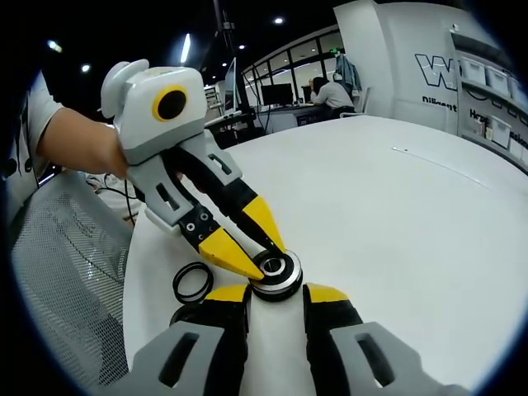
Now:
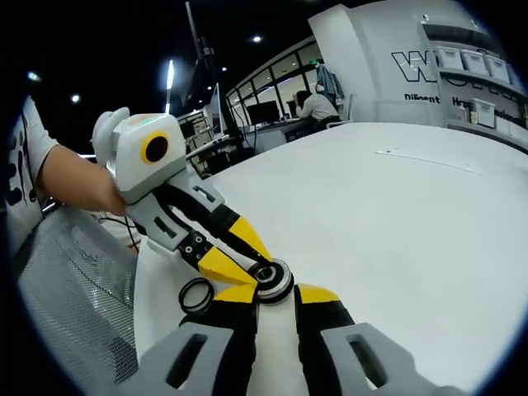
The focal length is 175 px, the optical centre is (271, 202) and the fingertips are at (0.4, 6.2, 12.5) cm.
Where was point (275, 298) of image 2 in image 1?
[281, 295]
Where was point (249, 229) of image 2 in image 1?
[266, 212]
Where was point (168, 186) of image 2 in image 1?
[180, 150]
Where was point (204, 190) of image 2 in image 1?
[220, 159]
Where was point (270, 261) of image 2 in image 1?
[282, 253]
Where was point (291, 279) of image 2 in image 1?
[301, 275]
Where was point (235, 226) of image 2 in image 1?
[250, 206]
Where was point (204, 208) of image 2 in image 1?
[217, 180]
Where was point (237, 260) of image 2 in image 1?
[243, 246]
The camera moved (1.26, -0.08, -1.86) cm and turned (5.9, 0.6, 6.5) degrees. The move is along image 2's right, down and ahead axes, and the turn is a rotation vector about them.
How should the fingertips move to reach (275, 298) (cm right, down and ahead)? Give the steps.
In image 1: (281, 295)
Lens distortion: too large to triangulate
Depth by eye ≈ 12.5 cm
Right of the camera ≈ 0.3 cm
Down from the camera ≈ 7.7 cm
Offset = (right, down, depth) - fingertips = (0.3, 7.7, 12.5) - (0.4, 6.2, 12.5) = (-0.1, 1.5, 0.0) cm
Would closing now pinch that exact spot? maybe
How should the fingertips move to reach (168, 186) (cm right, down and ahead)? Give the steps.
In image 1: (180, 150)
Lens distortion: too large to triangulate
Depth by eye ≈ 13.8 cm
Right of the camera ≈ -9.3 cm
Down from the camera ≈ -1.4 cm
Offset = (right, down, depth) - fingertips = (-9.3, -1.4, 13.8) - (0.4, 6.2, 12.5) = (-9.7, -7.6, 1.3) cm
Would closing now pinch that exact spot? no
